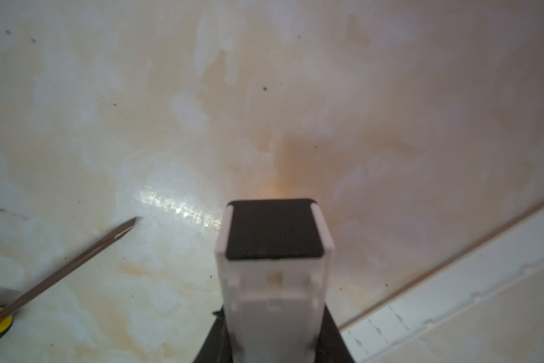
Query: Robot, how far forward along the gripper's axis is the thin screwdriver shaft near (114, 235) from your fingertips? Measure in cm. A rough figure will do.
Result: 2 centimetres from the fingertips.
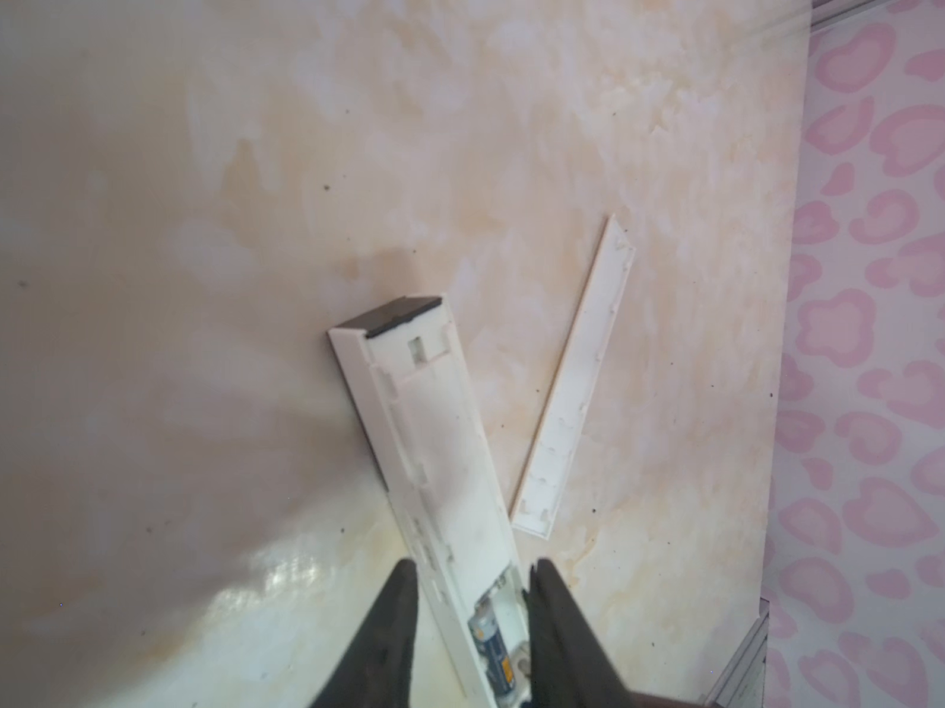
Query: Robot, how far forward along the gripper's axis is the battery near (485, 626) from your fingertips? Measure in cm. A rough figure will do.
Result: 2 centimetres from the fingertips.
